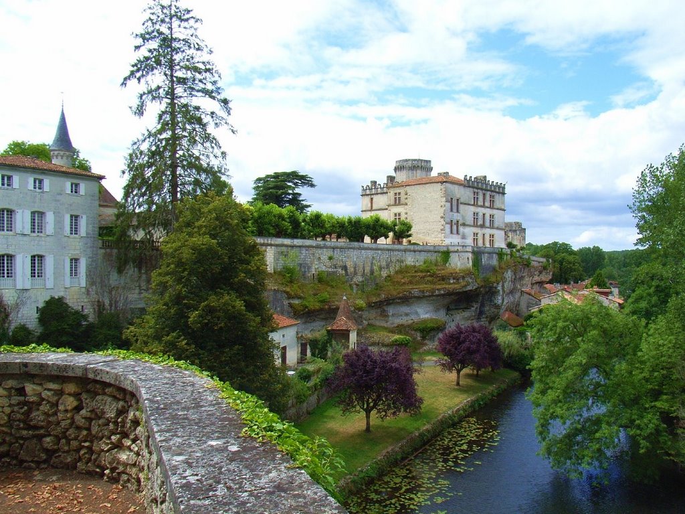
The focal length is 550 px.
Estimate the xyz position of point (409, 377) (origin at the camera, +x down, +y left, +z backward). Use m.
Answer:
(4.78, -2.64, -21.59)

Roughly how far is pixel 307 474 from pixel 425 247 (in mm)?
40496

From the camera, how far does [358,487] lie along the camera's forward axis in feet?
56.5

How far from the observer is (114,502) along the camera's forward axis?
5.16 m

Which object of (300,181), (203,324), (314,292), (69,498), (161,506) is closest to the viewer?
(161,506)

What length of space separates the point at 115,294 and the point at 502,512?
65.7ft

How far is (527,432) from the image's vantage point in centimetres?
2458

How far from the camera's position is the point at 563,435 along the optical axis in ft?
60.3

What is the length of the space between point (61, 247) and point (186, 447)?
24267 mm

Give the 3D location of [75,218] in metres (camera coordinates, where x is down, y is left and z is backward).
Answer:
(-1.82, 12.61, -25.80)

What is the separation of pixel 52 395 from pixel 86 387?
41 centimetres

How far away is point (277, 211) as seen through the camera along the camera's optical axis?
113 feet

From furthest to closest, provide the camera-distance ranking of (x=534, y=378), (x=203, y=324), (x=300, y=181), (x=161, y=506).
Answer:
(x=300, y=181)
(x=534, y=378)
(x=203, y=324)
(x=161, y=506)

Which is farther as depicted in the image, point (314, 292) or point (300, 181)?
point (300, 181)

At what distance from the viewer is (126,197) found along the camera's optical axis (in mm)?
24828

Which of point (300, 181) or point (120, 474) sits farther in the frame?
point (300, 181)

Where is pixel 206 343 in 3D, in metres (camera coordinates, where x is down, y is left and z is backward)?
(2.54, 4.02, -16.11)

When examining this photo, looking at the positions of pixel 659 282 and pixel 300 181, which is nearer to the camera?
pixel 659 282

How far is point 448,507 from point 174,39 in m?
22.7

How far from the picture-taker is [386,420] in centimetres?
2308

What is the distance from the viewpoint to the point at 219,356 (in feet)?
51.8

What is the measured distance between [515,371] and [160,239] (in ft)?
80.1

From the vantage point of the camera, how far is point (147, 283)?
27688 mm
